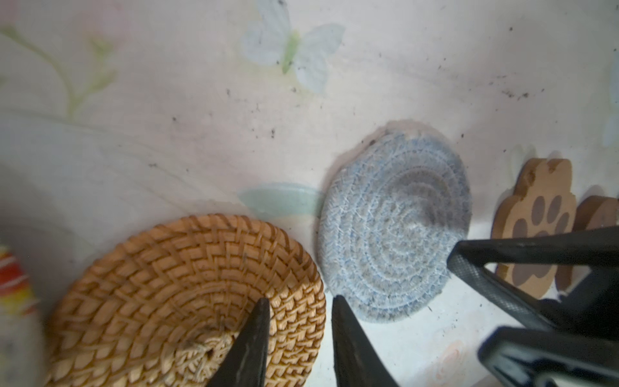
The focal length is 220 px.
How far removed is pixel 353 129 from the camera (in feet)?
0.35

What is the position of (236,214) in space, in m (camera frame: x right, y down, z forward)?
(-0.027, 0.011, 0.091)

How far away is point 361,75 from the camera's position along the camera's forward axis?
104 millimetres

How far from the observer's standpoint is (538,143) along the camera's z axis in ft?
0.56

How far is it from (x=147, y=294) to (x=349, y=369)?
0.07m

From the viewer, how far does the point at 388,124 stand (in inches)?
4.48

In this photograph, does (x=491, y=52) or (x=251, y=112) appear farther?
(x=491, y=52)

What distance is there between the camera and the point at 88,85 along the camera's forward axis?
6.8cm

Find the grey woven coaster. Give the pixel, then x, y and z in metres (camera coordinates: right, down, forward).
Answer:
[395,227], at (0.051, 0.021, 0.119)

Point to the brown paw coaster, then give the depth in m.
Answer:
(536, 227), 0.178 m

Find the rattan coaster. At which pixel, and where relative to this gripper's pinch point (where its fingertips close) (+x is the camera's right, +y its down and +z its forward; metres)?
[168, 284], offset (-0.048, -0.017, -0.015)

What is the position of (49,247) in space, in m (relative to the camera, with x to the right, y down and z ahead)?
(-0.081, 0.018, 0.070)

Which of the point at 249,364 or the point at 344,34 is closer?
the point at 249,364

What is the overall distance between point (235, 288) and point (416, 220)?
0.10m

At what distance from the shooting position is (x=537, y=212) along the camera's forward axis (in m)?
0.17

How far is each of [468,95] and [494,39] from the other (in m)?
0.04

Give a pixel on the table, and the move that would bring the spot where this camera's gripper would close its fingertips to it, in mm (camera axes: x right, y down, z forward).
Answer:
[168, 100], offset (-46, -79, -18)

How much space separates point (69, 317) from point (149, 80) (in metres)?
0.08

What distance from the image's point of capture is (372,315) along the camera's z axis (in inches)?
4.88

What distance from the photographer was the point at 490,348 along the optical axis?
7.1 cm

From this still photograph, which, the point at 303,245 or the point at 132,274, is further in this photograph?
the point at 303,245
